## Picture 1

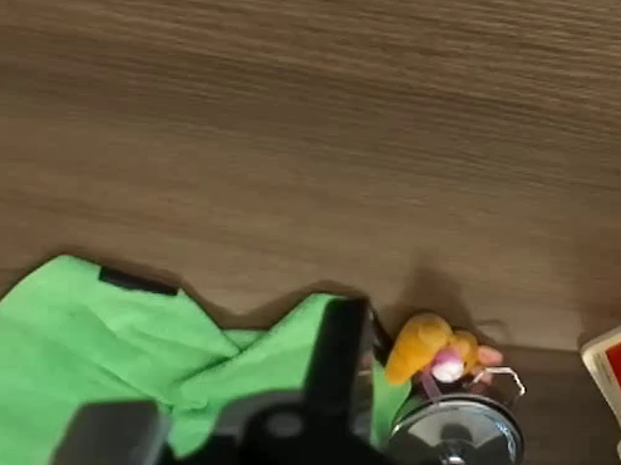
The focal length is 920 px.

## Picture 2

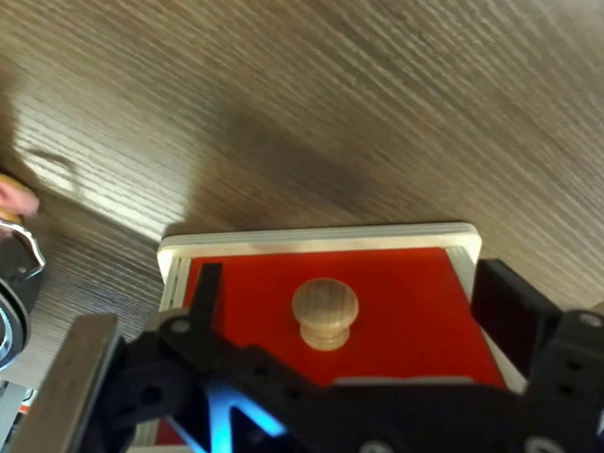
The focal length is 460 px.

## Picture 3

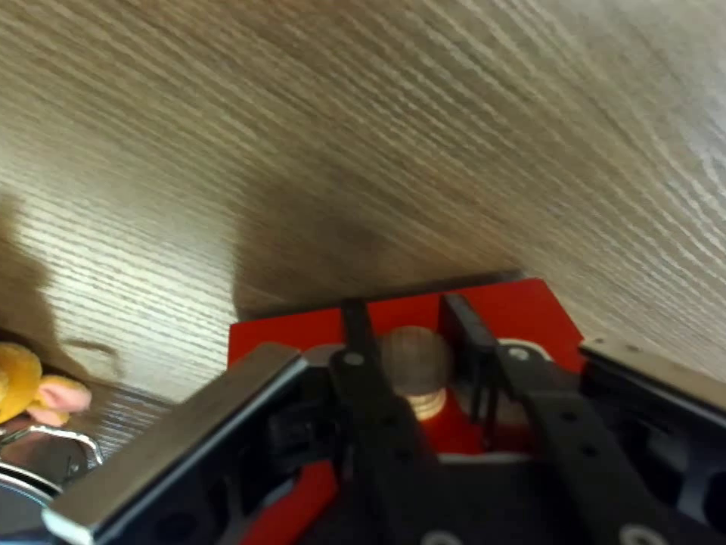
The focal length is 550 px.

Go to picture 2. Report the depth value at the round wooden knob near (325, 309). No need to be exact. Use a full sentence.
The distance from the camera to the round wooden knob near (325, 309) is 17 cm.
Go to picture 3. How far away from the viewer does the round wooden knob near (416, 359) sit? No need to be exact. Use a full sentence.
The round wooden knob near (416, 359) has a depth from the camera of 17 cm.
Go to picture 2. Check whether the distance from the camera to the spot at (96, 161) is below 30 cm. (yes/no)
Yes.
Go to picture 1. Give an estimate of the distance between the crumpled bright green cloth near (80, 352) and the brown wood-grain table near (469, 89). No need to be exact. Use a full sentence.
The crumpled bright green cloth near (80, 352) and the brown wood-grain table near (469, 89) sit about 33 cm from each other.
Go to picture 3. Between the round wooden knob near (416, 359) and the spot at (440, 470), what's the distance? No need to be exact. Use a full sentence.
The round wooden knob near (416, 359) and the spot at (440, 470) sit about 8 cm from each other.
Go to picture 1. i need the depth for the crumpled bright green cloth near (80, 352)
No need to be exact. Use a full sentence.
Relative to the camera, the crumpled bright green cloth near (80, 352) sits at a depth of 68 cm.
